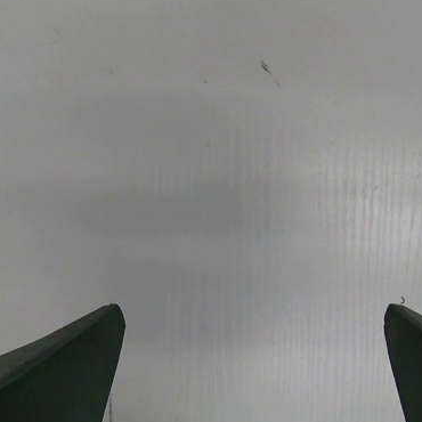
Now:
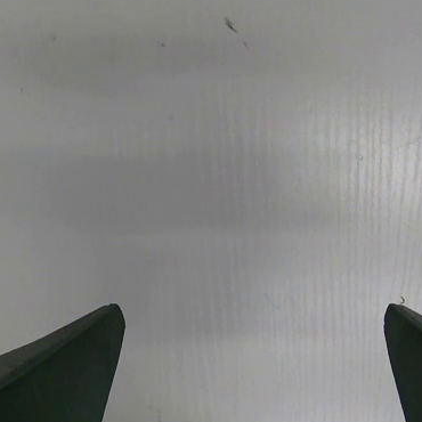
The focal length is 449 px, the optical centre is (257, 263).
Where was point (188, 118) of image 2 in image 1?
[223, 145]
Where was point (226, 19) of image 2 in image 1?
[262, 62]
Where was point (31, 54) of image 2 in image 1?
[89, 84]
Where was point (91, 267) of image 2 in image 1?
[125, 275]
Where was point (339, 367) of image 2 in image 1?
[349, 381]
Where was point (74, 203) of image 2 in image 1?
[115, 216]
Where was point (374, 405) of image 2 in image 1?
[381, 420]
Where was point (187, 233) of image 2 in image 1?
[215, 248]
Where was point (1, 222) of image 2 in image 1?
[47, 231]
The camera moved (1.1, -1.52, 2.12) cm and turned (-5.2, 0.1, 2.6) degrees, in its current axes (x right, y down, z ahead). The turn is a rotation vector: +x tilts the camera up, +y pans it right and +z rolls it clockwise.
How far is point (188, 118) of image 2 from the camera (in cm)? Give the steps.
In image 1: (223, 145)
Lens distortion: small
With the camera's turn undone = (223, 145) rotated by (5.2, -0.1, -2.6) degrees = (215, 102)
Shift in x = 215 - 188 = 27 px
Pixels from centre = 215 - 257 = -42 px
Depth = (focal length * move right - pixels from centre * move ahead) / shift = (449 * 1.1 - (-42) * 2.12) / 27 = (493.9 - (-89.04)) / 27 = 582.94 / 27 = 21.6 cm
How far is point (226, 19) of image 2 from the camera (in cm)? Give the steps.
In image 1: (262, 62)
Lens distortion: small
With the camera's turn undone = (262, 62) rotated by (5.2, -0.1, -2.6) degrees = (251, 11)
Shift in x = 251 - 226 = 25 px
Pixels from centre = 251 - 257 = -6 px
Depth = (focal length * move right - pixels from centre * move ahead) / shift = (449 * 1.1 - (-6) * 2.12) / 25 = (493.9 - (-12.72)) / 25 = 506.62 / 25 = 20.3 cm
